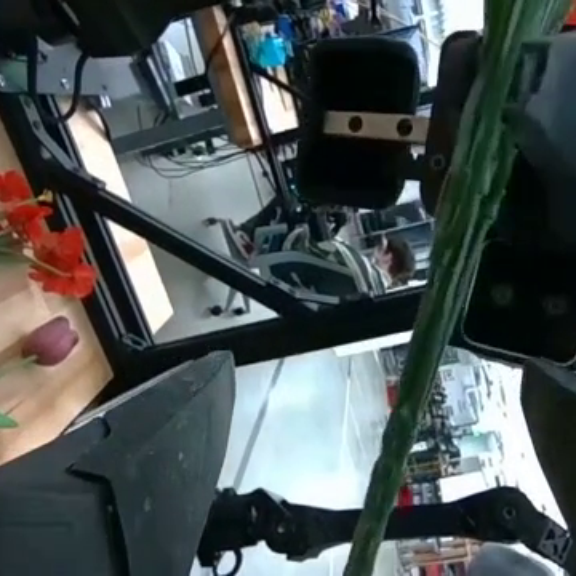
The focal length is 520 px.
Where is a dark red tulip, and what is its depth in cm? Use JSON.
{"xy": [48, 340], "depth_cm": 44.9}
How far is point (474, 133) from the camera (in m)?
0.098
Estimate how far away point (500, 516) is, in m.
0.475
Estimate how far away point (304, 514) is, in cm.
61.3
